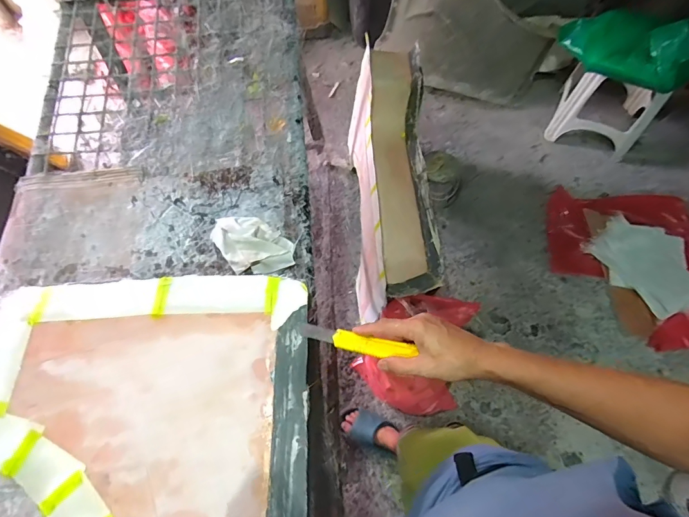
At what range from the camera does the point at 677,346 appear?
134.3 centimetres

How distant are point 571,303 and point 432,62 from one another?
1.136m

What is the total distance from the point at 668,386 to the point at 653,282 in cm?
137.9

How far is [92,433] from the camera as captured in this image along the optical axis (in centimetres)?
49.0

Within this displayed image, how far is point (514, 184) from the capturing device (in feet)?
5.067

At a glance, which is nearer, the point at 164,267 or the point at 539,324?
the point at 164,267

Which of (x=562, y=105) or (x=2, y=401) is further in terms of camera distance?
(x=562, y=105)

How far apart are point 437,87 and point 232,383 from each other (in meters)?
1.659

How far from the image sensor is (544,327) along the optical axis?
4.674 feet

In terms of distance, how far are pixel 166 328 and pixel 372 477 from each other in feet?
3.238

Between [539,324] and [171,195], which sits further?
[539,324]

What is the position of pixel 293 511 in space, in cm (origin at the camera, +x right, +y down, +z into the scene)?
(-6.0, 29.5, 45.5)

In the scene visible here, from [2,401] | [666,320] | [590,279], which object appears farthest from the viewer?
[590,279]

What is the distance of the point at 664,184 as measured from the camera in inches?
62.99

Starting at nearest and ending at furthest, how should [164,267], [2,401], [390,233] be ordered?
1. [2,401]
2. [164,267]
3. [390,233]

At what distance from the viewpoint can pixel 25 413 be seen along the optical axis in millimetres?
497

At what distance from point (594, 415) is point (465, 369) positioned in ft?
0.403

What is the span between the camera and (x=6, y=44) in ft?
6.698

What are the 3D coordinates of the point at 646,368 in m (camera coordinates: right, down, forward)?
(1.052, 0.381, 1.355)

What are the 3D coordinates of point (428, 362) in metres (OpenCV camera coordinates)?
(0.094, 0.117, 0.435)

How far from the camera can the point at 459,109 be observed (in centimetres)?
182.7

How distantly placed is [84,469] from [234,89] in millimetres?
798

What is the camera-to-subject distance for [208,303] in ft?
1.840
